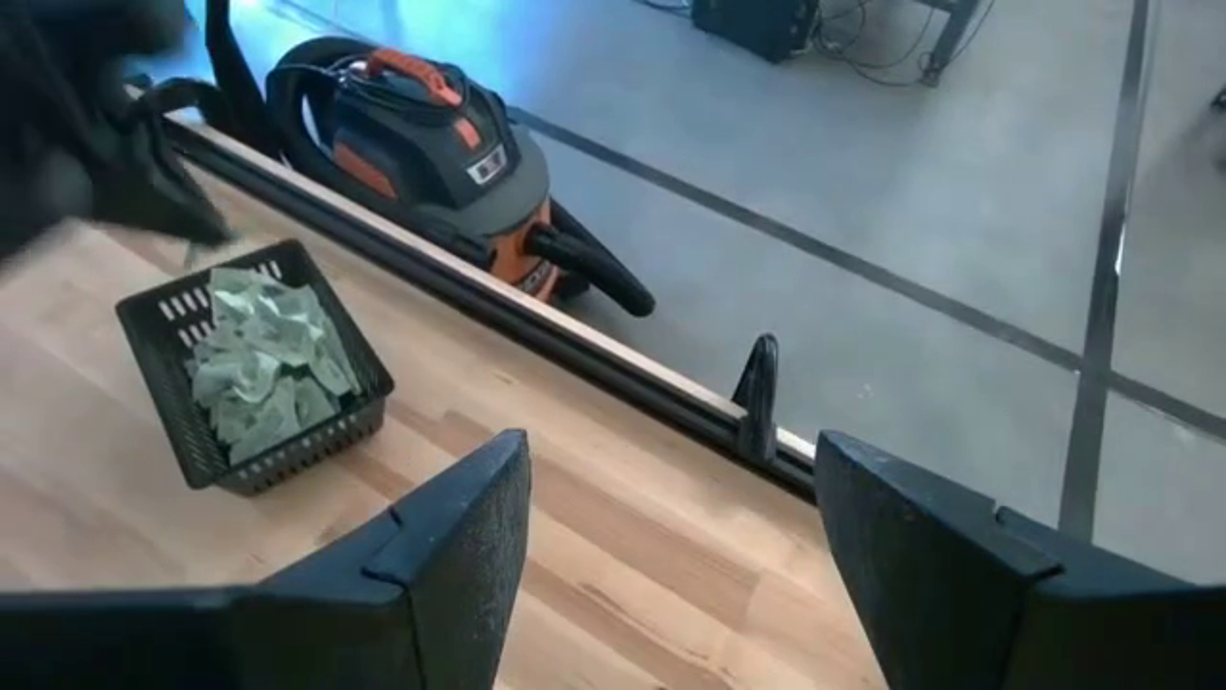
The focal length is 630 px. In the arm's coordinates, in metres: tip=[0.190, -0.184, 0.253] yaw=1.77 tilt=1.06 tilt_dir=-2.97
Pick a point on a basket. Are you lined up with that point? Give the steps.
Basket: at (167, 313)
Spot straight below the gripper: below the image
Offset right in the image ≈ -0.293 m
Offset up in the image ≈ 0.215 m
Image right, in the arm's axes = (cos(yaw), sin(yaw)) = (cos(1.77), sin(1.77)) = (-0.198, 0.980)
Image up, in the arm's axes = (-sin(yaw), cos(yaw)) = (-0.980, -0.198)
Move = offset right · image right + offset up · image up = -0.293 · (-0.198, 0.980) + 0.215 · (-0.980, -0.198) = (-0.153, -0.330) m
Target = tip + move = (0.190, -0.184) + (-0.153, -0.330) = (0.037, -0.514) m
Distance to move = √((-0.153)² + (-0.330)²) = 0.364 m
Lined up (within 0.02 m)? 0.364 ≥ 0.02, so no
